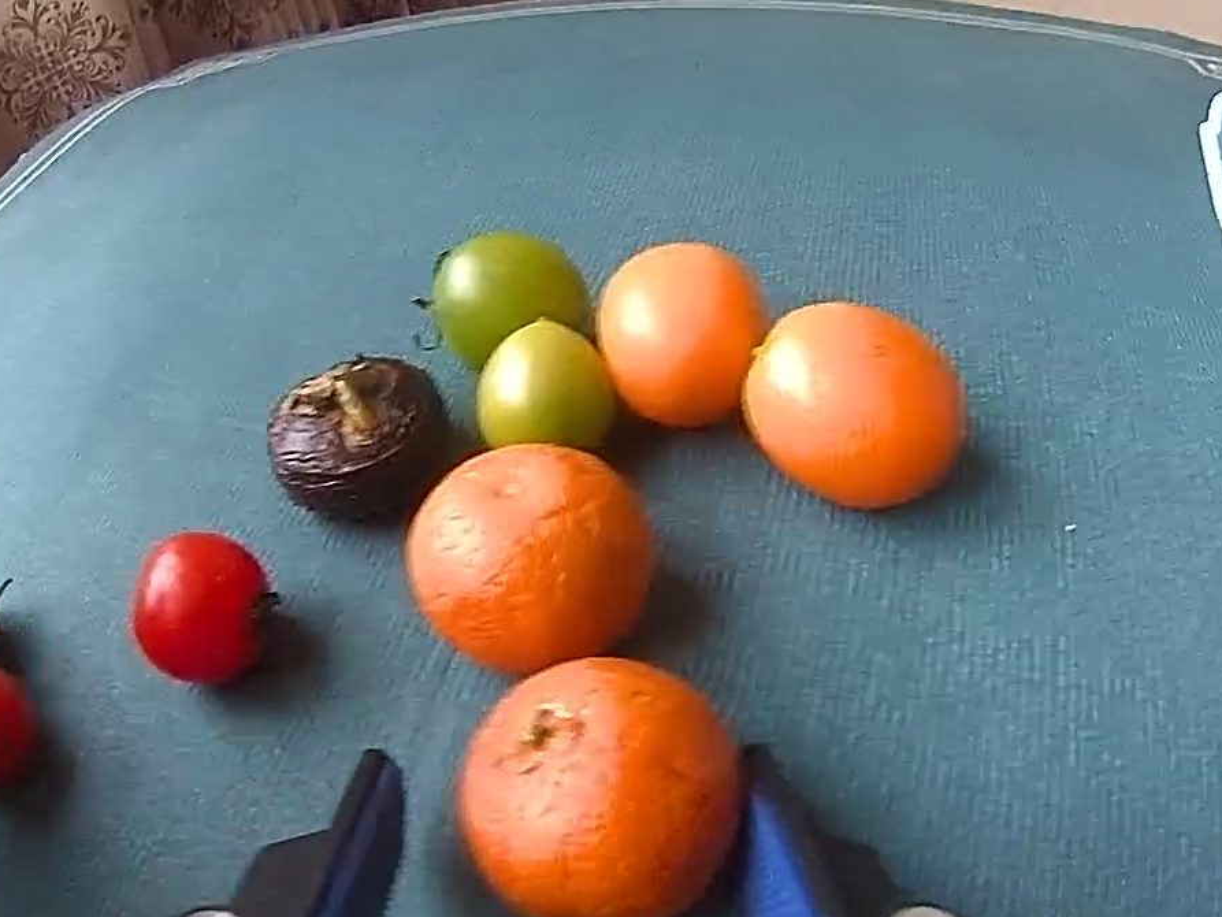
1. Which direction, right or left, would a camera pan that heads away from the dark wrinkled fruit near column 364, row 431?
Right.
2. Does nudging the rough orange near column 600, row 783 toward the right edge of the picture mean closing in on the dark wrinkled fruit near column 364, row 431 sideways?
No.
